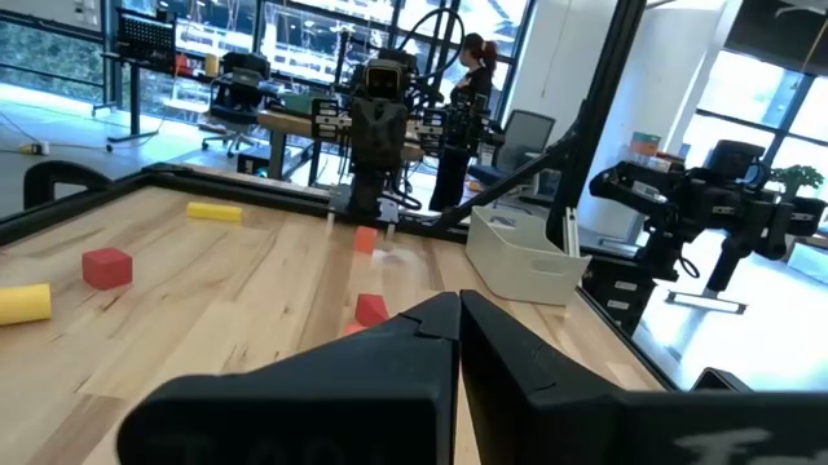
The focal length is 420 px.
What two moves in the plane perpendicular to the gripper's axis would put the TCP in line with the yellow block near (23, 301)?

left 32.5 cm, down 10.6 cm

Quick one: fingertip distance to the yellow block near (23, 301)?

about 39.4 cm

